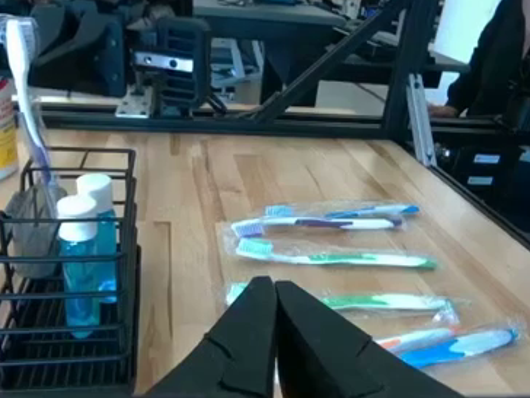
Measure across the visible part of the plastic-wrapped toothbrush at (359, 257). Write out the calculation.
True span ≈ 17.9 cm
Edges: (236, 248), (435, 263)
Span in the image = √((435 - 236)² + (263 - 248)²) = 200 px
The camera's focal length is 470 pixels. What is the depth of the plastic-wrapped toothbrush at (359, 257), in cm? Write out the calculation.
Distance from the camera = focal length × true span / span in the image = 470 × 17.9 / 200 = 42.1 cm
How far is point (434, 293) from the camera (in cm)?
38.8
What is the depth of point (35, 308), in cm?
31.7
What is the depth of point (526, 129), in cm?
73.0
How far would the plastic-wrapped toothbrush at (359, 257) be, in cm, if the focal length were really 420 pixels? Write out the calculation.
Distance from the camera = focal length × true span / span in the image = 420 × 17.9 / 200 = 37.6 cm
